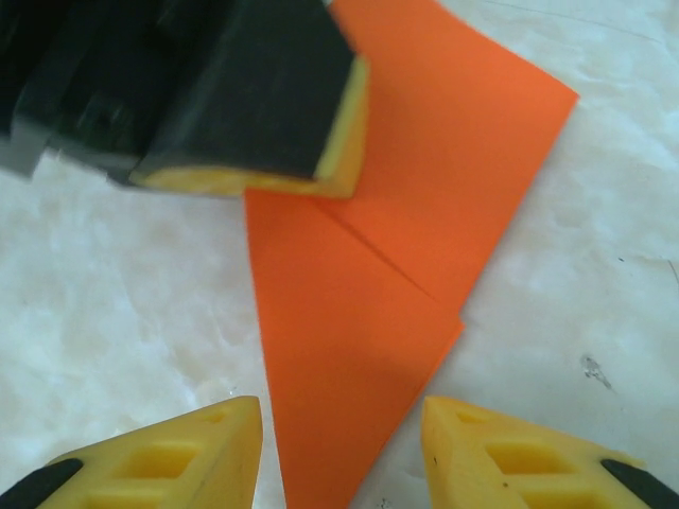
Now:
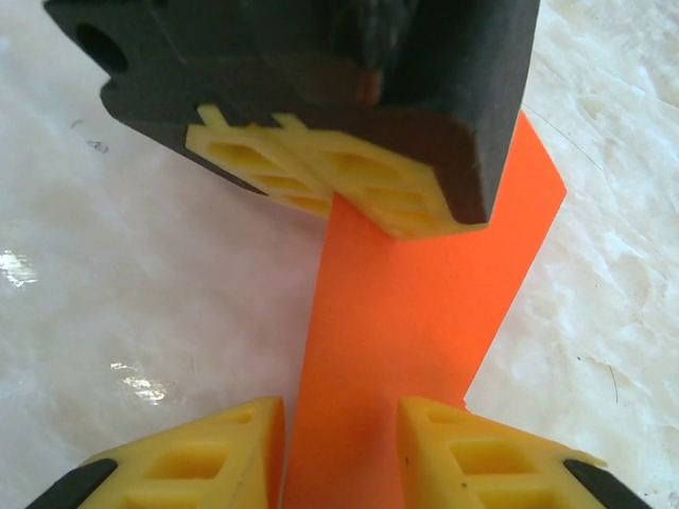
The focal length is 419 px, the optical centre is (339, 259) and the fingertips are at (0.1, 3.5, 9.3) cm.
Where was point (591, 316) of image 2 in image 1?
[640, 212]
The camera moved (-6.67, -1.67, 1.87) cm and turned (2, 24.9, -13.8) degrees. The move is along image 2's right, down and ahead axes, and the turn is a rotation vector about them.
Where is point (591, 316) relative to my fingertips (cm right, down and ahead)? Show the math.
Match in image 1: (640, 212)
Lens distortion: small
Without the rotation = (640, 212) rotated by (-2, -24.9, 13.8) degrees = (420, 274)
Parallax in x = 420 - 591 = -171 px
Pixels from centre = 420 - 339 = 81 px
Depth = (focal length · move right - pixels from centre · move ahead) / parallax = (419 · (-6.67) - 81 · 1.87) / (-171) = (-2794.73 - 151.47) / (-171) = -2946.2 / (-171) = 17.2 cm
Right of the camera ≈ 10.5 cm
Down from the camera ≈ 2.4 cm
Offset = (right, down, depth) - fingertips = (10.5, 2.4, 17.2) - (0.1, 3.5, 9.3) = (10.4, -1.1, 7.9) cm
Between the fingers? no
